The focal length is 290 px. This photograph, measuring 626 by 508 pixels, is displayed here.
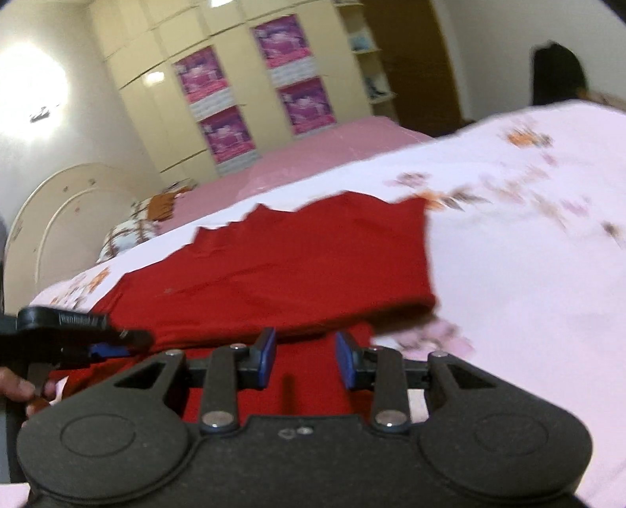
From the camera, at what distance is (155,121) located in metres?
2.210

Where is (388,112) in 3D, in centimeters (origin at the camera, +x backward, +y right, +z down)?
(-272.2, 77.6, -146.4)

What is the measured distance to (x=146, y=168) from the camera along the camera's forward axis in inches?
89.96

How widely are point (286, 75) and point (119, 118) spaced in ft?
4.953

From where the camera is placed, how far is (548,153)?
0.290m

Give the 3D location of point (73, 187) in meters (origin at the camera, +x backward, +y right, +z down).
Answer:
(-1.355, -1.485, -0.442)

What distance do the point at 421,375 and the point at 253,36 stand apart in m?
2.675

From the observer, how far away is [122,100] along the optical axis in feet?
6.648

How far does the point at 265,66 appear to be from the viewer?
6.893ft

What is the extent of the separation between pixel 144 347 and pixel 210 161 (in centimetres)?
259.7

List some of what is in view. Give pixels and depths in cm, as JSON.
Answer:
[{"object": "floral sheet", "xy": [511, 274], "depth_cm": 19.1}]

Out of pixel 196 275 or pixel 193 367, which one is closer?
pixel 193 367

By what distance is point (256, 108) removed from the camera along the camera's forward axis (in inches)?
90.63

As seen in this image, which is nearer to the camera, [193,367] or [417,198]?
[193,367]

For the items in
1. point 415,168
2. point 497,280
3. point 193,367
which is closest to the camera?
point 193,367

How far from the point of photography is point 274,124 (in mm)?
2398

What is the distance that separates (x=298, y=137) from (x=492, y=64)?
81.02 inches

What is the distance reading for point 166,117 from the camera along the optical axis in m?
2.217
